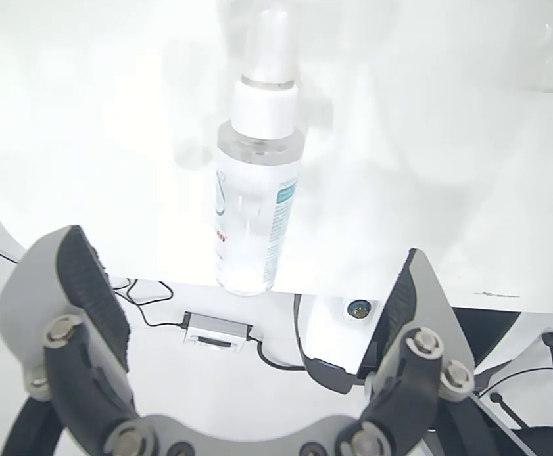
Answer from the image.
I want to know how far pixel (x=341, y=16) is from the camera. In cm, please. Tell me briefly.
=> The camera is 12.9 cm from pixel (x=341, y=16).
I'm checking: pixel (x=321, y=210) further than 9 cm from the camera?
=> Yes.
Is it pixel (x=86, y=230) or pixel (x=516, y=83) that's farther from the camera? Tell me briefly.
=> Pixel (x=86, y=230) is the more distant one.
